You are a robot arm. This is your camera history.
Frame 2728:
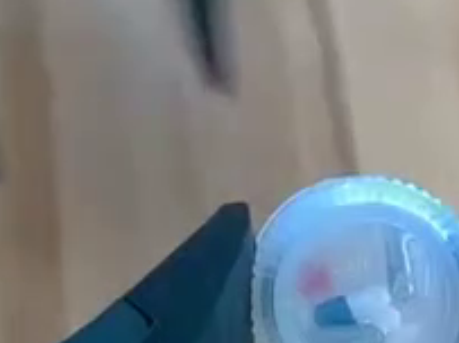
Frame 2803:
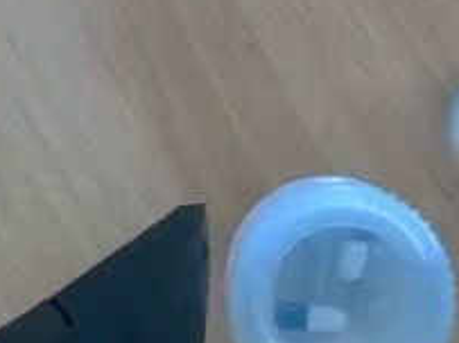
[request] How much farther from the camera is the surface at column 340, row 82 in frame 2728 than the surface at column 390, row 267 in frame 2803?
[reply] 17.6 centimeters.
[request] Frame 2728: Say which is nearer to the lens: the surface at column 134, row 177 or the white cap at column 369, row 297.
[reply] The white cap at column 369, row 297.
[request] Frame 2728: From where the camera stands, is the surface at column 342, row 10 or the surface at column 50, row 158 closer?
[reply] The surface at column 342, row 10.
